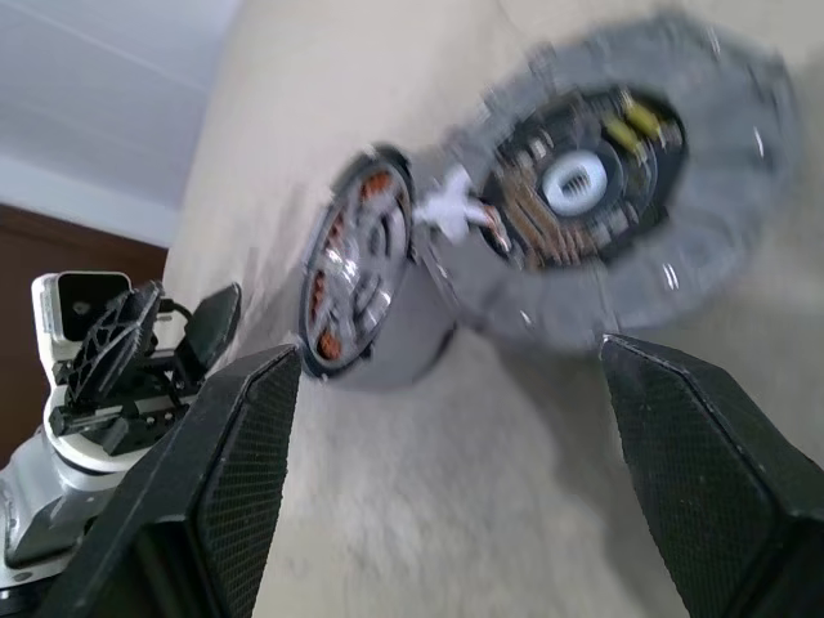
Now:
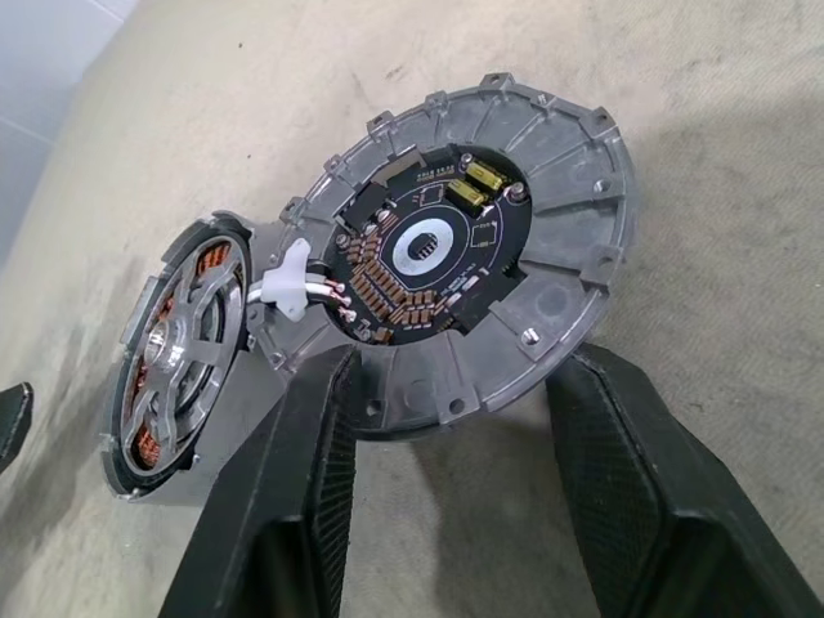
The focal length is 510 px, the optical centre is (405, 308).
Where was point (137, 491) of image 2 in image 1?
[325, 377]
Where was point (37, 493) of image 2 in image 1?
hidden
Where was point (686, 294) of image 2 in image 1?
out of view
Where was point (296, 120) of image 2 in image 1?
[439, 47]
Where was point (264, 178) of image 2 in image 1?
[411, 107]
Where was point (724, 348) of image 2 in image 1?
out of view
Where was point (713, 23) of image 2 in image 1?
out of view
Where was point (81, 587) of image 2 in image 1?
hidden
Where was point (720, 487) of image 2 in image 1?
on the gripper
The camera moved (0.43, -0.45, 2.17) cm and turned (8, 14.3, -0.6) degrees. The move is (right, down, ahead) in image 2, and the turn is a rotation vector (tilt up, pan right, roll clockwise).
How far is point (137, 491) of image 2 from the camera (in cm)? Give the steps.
In image 1: (325, 377)
Lens distortion: small
Without the rotation = (325, 377) rotated by (-8, -14.3, 0.6) degrees = (180, 458)
Shift in x = 180 - 137 = 43 px
Pixels from centre = 180 - 405 = -225 px
Depth = (focal length · move right - pixels from centre · move ahead) / shift = (510 · 0.43 - (-225) · 2.17) / 43 = (219.3 - (-488.25)) / 43 = 707.55 / 43 = 16.5 cm
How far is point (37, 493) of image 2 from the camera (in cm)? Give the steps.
In image 1: hidden, so can't triangulate
Depth by eye ≈ 29.6 cm
